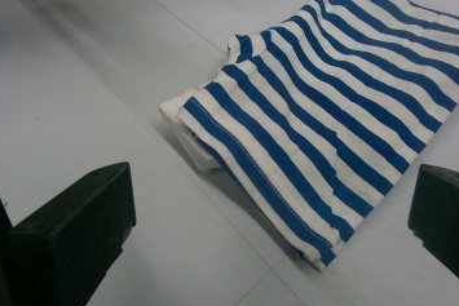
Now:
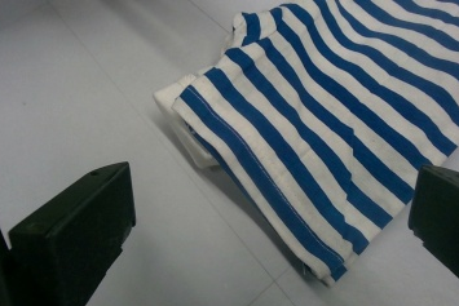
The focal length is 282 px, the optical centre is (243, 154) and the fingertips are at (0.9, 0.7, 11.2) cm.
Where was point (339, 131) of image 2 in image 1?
[324, 134]
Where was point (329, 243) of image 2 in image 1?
[318, 231]
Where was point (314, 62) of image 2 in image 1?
[300, 76]
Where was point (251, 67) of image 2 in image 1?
[245, 81]
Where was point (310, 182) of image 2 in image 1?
[300, 178]
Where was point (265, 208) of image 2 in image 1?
[261, 202]
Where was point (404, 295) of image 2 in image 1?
[387, 276]
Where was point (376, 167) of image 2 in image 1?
[358, 164]
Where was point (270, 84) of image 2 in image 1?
[262, 95]
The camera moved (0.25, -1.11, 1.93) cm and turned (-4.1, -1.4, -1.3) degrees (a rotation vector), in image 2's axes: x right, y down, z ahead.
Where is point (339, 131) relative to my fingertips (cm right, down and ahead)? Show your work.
Same point in image 1: (324, 134)
Lens distortion: small
Without the rotation = (324, 134) rotated by (4.1, 1.4, 1.3) degrees = (333, 115)
Shift in y = 115 − 131 = -16 px
Pixels from centre = 115 − 154 = -39 px
Depth = (focal length × move down − pixels from centre × move ahead) ÷ shift = (282 × (-1.11) − (-39) × 1.93) ÷ (-16) = (-313.02 − (-75.27)) ÷ (-16) = -237.75 ÷ (-16) = 14.9 cm
Right of the camera = (x − centre x) × depth ÷ focal length = (339 − 243) × 14.9 ÷ 282 = 5.1 cm
Down from the camera = (y − centre y) × depth ÷ focal length = (131 − 154) × 14.9 ÷ 282 = -1.2 cm
Offset = (right, down, depth) − fingertips = (5.1, -1.2, 14.9) − (0.9, 0.7, 11.2) = (4.2, -1.9, 3.7) cm
Is that point where the fingertips would close? no
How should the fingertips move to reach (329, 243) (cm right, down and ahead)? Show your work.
Same point in image 1: (318, 231)
Lens distortion: small
Without the rotation = (318, 231) rotated by (4.1, 1.4, 1.3) degrees = (323, 212)
Shift in y = 212 − 243 = -31 px
Pixels from centre = 212 − 154 = 58 px
Depth = (focal length × move down − pixels from centre × move ahead) ÷ shift = (282 × (-1.11) − 58 × 1.93) ÷ (-31) = (-313.02 − 111.94) ÷ (-31) = -424.96 ÷ (-31) = 13.7 cm
Right of the camera = (x − centre x) × depth ÷ focal length = (329 − 243) × 13.7 ÷ 282 = 4.2 cm
Down from the camera = (y − centre y) × depth ÷ focal length = (243 − 154) × 13.7 ÷ 282 = 4.3 cm
Offset = (right, down, depth) − fingertips = (4.2, 4.3, 13.7) − (0.9, 0.7, 11.2) = (3.3, 3.6, 2.5) cm
Is that point where the fingertips would close? no
